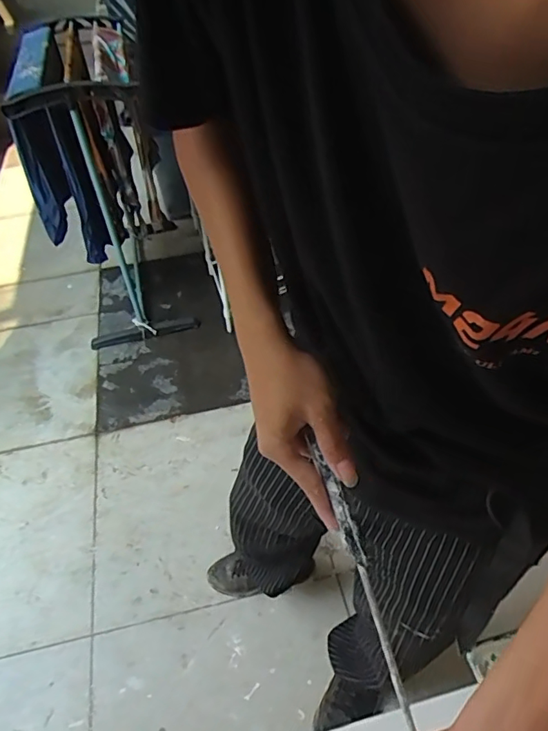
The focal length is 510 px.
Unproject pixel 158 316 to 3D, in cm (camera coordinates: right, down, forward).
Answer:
(-46.4, -19.5, 203.7)

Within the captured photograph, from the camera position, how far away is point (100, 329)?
1.968m

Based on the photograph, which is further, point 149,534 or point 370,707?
point 149,534

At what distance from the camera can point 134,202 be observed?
1826mm

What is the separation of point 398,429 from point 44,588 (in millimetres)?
1239

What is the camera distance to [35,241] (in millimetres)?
2536

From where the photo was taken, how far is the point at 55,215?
1.660 metres

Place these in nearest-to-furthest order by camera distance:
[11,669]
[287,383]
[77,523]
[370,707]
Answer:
[287,383] → [370,707] → [11,669] → [77,523]

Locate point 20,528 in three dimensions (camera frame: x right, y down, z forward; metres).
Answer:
(-0.703, 0.451, 1.407)

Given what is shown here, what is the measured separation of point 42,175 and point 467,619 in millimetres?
1560

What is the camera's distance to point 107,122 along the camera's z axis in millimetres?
1442

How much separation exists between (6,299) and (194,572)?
5.114ft

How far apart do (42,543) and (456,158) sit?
149.0 centimetres

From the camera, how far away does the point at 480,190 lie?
7.84 inches

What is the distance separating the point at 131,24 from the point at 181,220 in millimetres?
815

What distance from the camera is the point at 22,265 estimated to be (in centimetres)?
242.4

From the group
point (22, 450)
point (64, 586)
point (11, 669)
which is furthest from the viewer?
point (22, 450)

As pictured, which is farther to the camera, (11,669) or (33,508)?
(33,508)

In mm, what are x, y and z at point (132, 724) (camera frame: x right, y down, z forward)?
(-301, 764, 1080)

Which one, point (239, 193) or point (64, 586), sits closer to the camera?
point (239, 193)

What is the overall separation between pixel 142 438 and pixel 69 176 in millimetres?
849

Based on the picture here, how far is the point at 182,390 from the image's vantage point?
69.32 inches

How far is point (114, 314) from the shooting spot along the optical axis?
2025 mm
